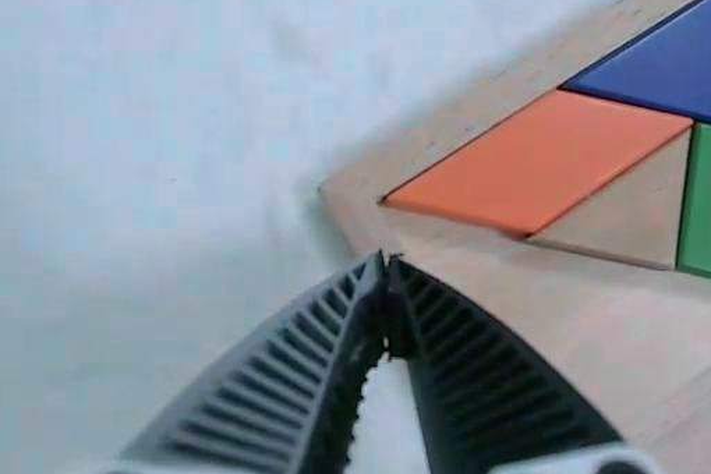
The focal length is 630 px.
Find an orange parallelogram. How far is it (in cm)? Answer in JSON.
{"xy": [541, 163], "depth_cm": 14.5}
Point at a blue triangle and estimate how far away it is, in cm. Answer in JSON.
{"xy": [701, 71], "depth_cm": 15.2}
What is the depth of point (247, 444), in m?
0.082
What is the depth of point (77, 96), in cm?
14.9
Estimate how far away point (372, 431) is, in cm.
14.0
